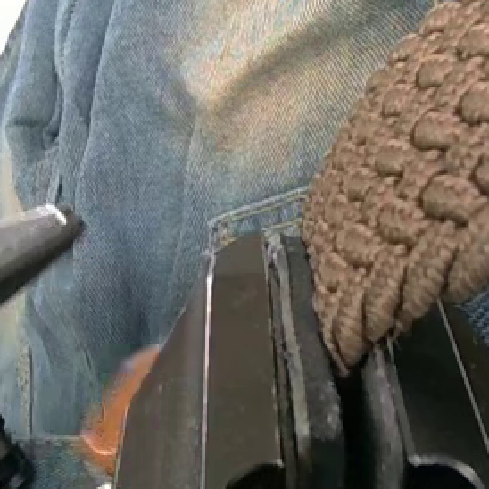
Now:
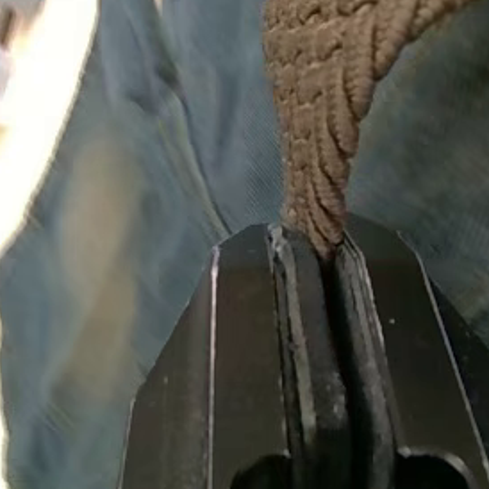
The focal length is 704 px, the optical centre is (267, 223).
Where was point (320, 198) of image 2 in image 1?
moved
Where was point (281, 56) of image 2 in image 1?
moved
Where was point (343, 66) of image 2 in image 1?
moved
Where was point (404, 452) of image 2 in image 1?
on the gripper
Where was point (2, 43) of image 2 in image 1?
out of view
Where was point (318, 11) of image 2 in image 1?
moved
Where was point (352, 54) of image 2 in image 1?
moved
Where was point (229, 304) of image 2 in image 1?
on the gripper
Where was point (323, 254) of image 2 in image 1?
on the gripper
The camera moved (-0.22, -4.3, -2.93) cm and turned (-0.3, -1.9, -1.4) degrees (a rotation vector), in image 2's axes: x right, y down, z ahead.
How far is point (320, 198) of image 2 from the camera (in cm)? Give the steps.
In image 1: it moved, so can't triangulate
Estimated depth ≈ 7.8 cm
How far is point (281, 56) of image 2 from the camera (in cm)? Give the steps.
In image 1: it moved, so can't triangulate
Estimated depth ≈ 7.9 cm
